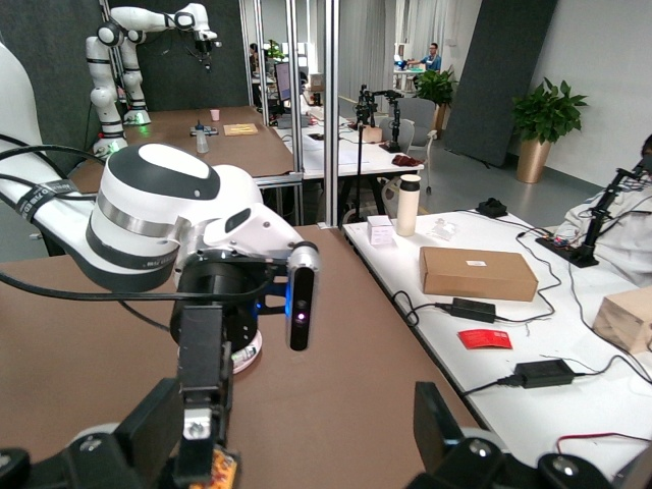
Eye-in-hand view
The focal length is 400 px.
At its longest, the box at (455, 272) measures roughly 0.308 m.
